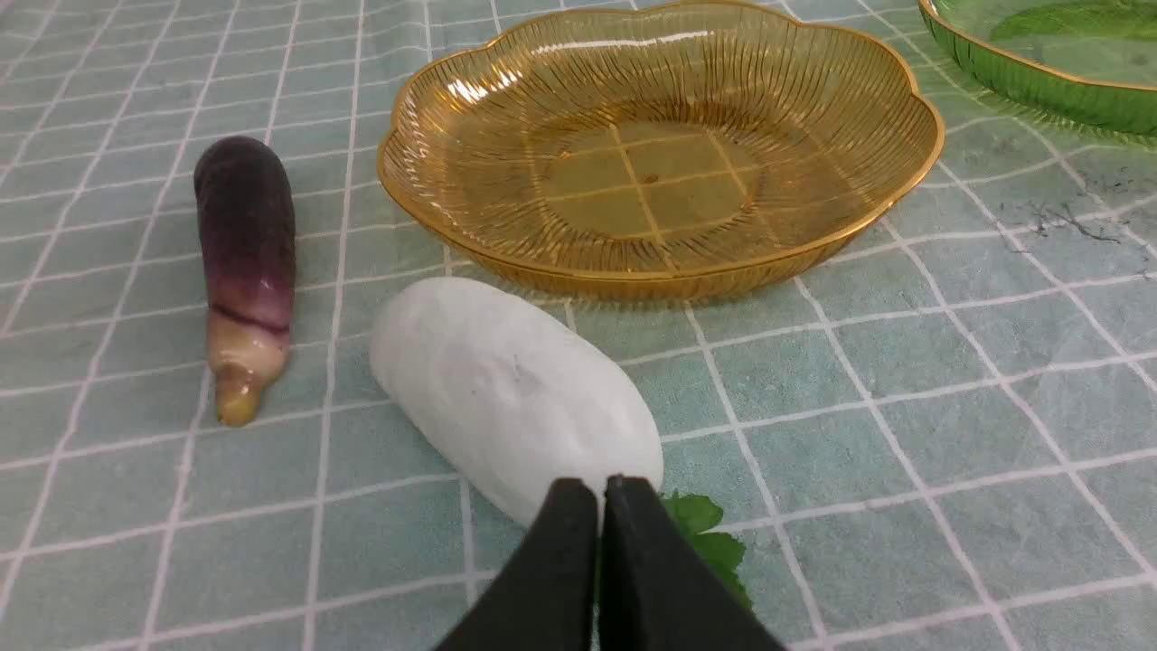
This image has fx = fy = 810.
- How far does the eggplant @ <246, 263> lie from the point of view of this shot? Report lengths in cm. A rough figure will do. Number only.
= 32
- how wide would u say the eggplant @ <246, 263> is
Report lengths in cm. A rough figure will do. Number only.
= 3
